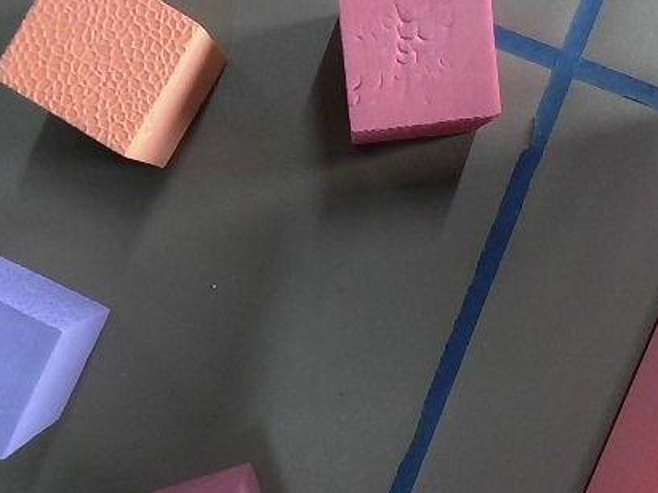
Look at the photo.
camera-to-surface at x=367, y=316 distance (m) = 0.354
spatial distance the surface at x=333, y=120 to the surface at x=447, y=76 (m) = 0.074
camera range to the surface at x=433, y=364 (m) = 0.354
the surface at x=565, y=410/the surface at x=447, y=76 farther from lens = surface at x=565, y=410
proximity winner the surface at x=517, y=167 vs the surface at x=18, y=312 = surface at x=18, y=312
